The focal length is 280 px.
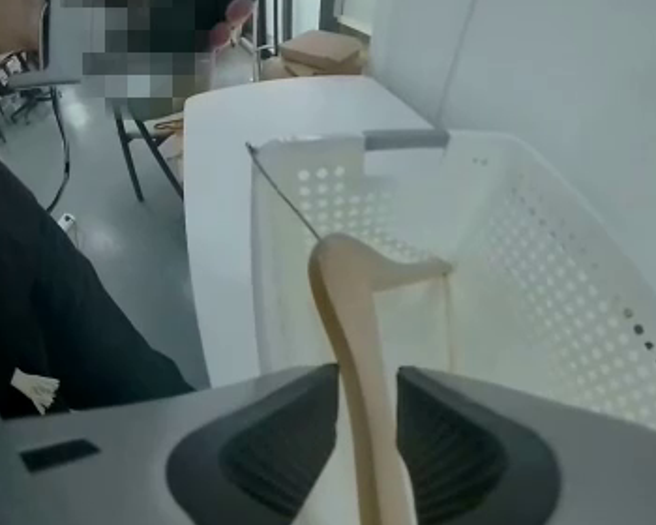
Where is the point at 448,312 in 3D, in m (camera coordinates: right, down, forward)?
(0.162, 0.071, 0.364)

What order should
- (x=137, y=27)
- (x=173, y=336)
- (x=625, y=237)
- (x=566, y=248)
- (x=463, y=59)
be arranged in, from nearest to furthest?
(x=137, y=27) → (x=566, y=248) → (x=625, y=237) → (x=463, y=59) → (x=173, y=336)

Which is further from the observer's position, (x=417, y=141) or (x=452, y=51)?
(x=452, y=51)

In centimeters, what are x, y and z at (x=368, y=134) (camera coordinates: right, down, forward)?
(3.2, -10.7, 21.9)

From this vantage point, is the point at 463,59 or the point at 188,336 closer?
the point at 463,59

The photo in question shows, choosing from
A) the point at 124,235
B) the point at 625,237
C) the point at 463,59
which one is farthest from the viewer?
the point at 124,235

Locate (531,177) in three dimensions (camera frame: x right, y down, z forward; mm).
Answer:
(198, -80, 224)

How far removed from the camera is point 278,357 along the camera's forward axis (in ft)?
0.431

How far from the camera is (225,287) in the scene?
38.0 centimetres

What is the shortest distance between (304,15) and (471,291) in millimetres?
2301

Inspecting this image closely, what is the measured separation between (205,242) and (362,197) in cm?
27.1

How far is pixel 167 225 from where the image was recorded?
1311 millimetres

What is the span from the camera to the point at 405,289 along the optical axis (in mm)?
371

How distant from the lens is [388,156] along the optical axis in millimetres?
241

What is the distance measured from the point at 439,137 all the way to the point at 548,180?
0.113 m

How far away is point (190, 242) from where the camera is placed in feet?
1.374

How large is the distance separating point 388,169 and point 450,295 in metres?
0.212

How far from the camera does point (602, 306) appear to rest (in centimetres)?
17.7

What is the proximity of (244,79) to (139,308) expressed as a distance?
1.910m

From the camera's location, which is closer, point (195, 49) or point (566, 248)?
point (195, 49)

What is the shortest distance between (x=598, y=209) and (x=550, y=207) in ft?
1.415

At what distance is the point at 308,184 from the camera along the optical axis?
0.240 m

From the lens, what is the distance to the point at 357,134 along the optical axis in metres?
0.218
